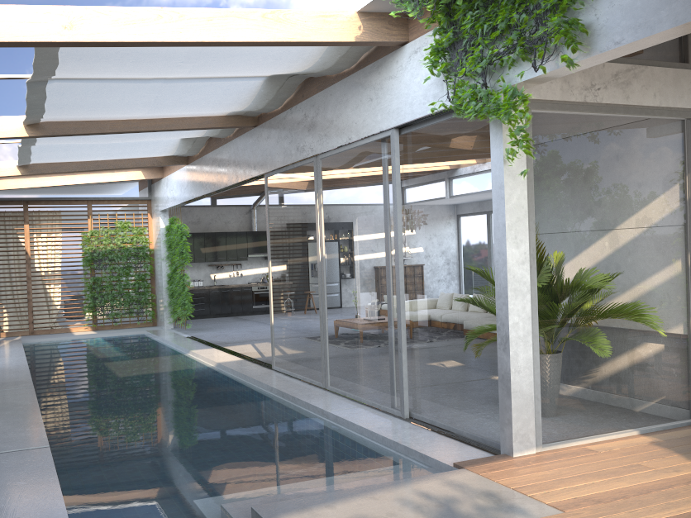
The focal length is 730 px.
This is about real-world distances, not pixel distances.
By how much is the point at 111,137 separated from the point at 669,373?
315 inches

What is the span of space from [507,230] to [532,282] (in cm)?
46

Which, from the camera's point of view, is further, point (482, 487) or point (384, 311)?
point (384, 311)

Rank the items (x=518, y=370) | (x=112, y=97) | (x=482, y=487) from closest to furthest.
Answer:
(x=482, y=487)
(x=518, y=370)
(x=112, y=97)

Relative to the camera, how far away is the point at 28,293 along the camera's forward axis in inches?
647

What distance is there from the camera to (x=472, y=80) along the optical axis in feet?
18.8

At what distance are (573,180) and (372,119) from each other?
2.22 metres

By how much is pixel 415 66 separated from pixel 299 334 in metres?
3.99

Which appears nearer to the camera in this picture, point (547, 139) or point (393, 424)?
point (547, 139)

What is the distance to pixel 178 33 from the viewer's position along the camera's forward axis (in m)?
5.70

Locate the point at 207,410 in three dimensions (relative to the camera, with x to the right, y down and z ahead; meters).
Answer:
(-1.49, 1.64, 7.88)

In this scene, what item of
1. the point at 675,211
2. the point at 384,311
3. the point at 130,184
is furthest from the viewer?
the point at 130,184

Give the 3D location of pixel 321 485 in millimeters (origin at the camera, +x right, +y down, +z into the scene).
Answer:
(-168, 1610, 5183)

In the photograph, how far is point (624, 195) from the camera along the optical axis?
6013 mm

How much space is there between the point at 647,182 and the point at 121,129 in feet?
21.4

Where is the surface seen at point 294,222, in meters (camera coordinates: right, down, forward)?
(-0.64, -0.46, 9.24)

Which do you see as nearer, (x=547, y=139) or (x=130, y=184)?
(x=547, y=139)

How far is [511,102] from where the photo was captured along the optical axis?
16.7ft

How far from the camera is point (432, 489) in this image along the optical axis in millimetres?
4777

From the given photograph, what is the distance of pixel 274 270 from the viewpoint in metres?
10.00

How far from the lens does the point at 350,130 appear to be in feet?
25.2

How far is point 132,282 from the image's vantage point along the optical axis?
1737cm

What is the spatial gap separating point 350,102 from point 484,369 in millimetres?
3244
